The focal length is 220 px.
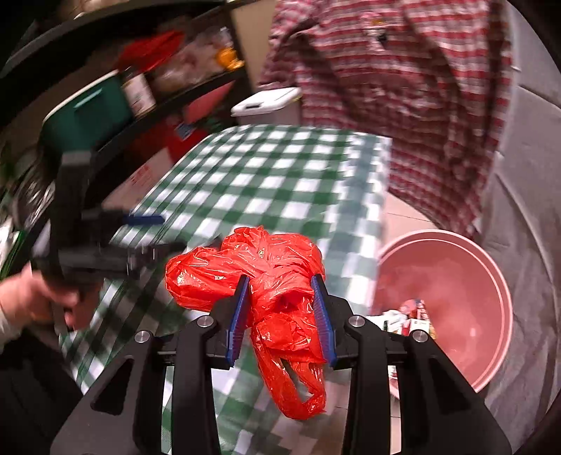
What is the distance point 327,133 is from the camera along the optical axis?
44.2 cm

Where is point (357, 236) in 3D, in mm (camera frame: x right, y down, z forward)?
(93, 8, 247)

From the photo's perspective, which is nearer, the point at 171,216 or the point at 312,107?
the point at 171,216

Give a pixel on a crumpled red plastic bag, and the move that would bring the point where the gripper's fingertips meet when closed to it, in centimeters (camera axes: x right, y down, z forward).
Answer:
(270, 277), offset (-0.7, -1.0, -1.3)

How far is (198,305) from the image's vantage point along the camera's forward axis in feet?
0.410

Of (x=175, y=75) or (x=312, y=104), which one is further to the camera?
(x=312, y=104)

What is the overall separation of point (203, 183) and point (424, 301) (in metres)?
0.507

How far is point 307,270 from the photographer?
122 mm

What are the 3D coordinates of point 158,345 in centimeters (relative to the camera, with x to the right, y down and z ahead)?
(-4.6, 4.4, 6.3)

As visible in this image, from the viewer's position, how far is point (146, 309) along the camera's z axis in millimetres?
232

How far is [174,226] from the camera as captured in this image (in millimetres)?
330

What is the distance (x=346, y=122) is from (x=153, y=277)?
78.2cm

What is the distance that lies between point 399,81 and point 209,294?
0.651m

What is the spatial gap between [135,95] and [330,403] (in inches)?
27.27

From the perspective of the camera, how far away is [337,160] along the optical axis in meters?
0.363

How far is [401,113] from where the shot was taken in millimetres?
486

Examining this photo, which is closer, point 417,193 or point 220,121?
point 417,193

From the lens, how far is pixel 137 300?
0.799 feet

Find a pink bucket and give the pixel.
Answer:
[491, 280]
